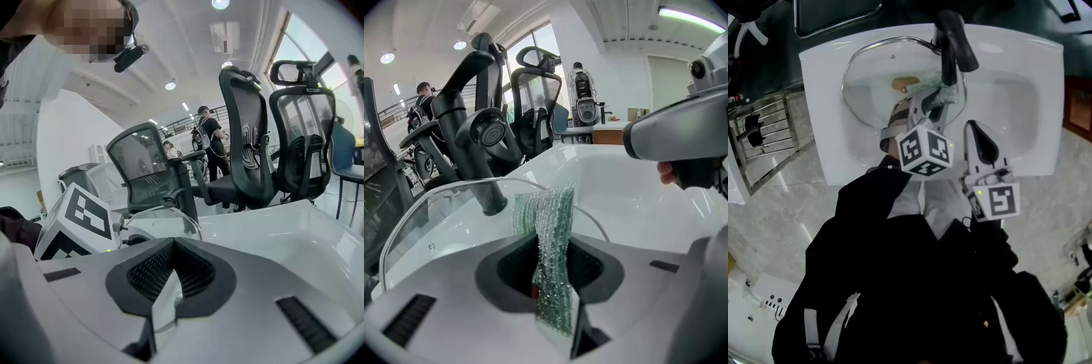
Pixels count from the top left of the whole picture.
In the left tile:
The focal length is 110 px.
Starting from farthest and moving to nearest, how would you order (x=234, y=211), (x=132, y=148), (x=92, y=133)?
1. (x=92, y=133)
2. (x=234, y=211)
3. (x=132, y=148)

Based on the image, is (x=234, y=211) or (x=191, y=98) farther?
(x=191, y=98)

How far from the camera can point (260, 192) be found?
18.37 inches

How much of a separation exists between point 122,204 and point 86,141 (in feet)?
7.379

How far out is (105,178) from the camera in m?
0.925

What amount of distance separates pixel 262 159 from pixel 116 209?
1.236 metres

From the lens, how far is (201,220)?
0.988 feet

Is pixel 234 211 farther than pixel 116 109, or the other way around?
pixel 116 109

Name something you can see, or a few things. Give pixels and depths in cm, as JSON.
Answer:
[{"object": "lid", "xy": [164, 222], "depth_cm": 34.9}]

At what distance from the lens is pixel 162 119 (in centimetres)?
545.7

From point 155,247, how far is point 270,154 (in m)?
0.699

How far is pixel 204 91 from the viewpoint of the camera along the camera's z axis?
4476mm

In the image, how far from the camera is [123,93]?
3.924 metres

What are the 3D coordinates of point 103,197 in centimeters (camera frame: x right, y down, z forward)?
(-85.8, 16.4, 99.9)

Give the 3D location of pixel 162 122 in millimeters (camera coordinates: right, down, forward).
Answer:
(-1067, -3405, 5560)

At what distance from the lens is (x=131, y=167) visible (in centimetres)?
76.5

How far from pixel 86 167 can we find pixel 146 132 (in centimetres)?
102.8

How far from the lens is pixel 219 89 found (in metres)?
4.347
